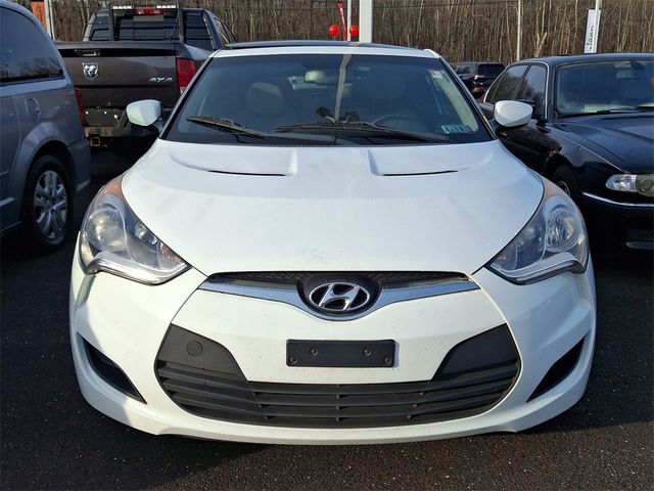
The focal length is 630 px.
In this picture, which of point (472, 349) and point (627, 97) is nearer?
point (472, 349)

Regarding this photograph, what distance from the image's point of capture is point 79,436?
2475 millimetres

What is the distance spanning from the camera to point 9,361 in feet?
10.1

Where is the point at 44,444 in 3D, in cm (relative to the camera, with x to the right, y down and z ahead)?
(-109, 77, 243)

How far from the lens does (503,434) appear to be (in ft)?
8.05

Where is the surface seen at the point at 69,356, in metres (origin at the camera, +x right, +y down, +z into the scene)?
(-1.27, 0.55, 3.12)

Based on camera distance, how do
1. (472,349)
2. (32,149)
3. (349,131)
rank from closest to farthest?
(472,349) < (349,131) < (32,149)

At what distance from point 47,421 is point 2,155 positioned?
220cm

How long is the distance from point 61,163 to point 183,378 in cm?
353

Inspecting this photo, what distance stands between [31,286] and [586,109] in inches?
177

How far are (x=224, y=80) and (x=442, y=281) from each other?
2.01m

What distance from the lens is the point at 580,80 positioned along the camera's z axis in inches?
217

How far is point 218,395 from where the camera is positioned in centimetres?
198

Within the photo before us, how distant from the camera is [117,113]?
673 centimetres

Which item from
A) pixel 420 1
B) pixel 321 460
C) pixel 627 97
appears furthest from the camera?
pixel 420 1

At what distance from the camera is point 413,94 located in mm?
3418

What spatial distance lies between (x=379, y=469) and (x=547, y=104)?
4.08 m

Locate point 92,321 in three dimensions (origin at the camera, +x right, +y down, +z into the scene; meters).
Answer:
(-0.81, 0.26, 2.16)

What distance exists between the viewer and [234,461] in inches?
90.7

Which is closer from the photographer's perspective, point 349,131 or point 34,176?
point 349,131

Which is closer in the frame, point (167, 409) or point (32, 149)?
point (167, 409)

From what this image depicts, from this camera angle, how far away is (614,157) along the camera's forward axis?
4145 mm

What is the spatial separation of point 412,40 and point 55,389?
27020 mm
